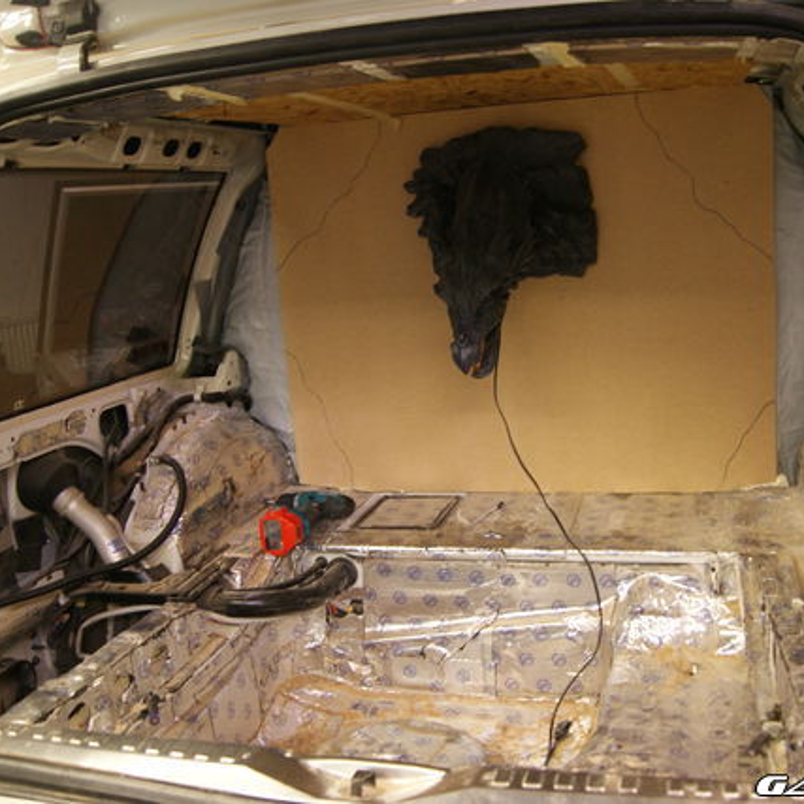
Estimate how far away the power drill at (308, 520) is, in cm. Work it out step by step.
Endpoints: (261, 550), (348, 495)
Real span ~ 19.5 cm
Span in pixels = sqrt((348 - 261)**2 + (550 - 495)**2) = 103 px
Focal length ~ 900 px
Depth = focal length * real span / span in pixels = 900 * 19.5 / 103 = 170.4 cm
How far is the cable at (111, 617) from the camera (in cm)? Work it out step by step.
Endpoints: (77, 658), (163, 604)
Real span ~ 15.4 cm
Span in pixels = sqrt((163 - 77)**2 + (658 - 604)**2) = 102 px
Depth = focal length * real span / span in pixels = 900 * 15.4 / 102 = 135.9 cm
